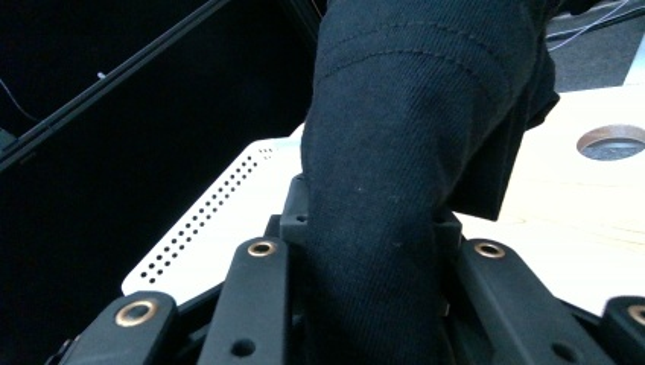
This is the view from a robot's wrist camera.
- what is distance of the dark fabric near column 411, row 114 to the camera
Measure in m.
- 0.066m
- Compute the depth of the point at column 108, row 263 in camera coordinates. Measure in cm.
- 109.0cm
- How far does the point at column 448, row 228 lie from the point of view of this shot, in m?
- 0.078m
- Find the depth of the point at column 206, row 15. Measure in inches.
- 46.6in
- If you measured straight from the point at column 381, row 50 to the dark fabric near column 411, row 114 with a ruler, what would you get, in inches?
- 0.6in
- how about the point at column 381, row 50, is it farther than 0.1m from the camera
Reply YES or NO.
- NO
